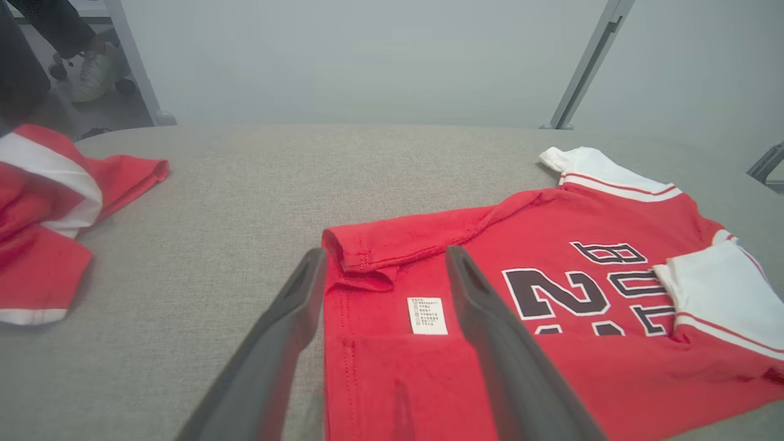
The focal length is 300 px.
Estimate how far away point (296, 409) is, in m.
0.173
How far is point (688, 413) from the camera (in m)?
0.191
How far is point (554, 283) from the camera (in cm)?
24.6
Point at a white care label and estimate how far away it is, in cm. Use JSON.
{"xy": [425, 308], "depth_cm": 21.8}
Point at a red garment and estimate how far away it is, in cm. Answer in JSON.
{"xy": [64, 188], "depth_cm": 21.1}
